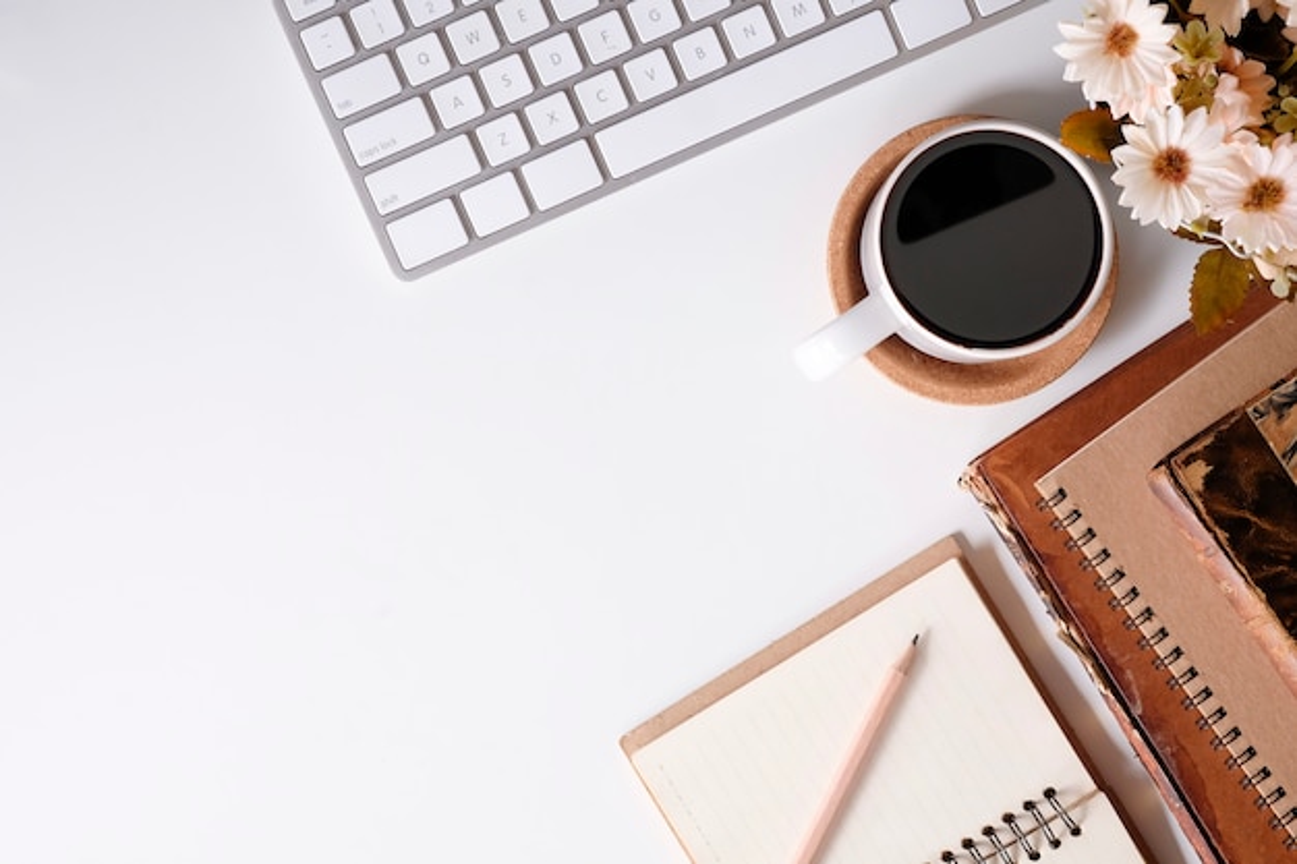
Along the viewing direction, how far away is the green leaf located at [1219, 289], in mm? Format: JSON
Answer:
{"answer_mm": 590}
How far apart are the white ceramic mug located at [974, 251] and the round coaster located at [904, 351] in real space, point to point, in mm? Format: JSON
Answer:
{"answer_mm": 41}
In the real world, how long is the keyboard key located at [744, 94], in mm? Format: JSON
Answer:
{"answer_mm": 100}
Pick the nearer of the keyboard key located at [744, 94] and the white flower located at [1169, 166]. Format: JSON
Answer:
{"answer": "white flower"}
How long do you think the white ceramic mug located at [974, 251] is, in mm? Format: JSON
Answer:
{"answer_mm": 109}
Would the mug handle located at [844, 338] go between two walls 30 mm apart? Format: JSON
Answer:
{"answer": true}
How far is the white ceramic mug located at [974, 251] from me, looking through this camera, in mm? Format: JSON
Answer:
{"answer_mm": 635}
